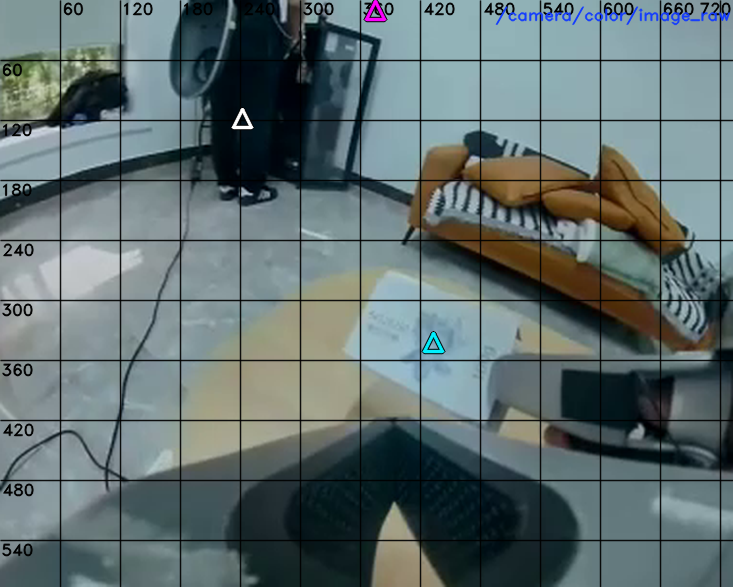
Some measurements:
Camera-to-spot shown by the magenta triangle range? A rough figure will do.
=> 1.4 m
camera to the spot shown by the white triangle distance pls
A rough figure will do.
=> 1.2 m
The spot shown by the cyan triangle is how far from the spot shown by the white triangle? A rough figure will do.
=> 1.5 m
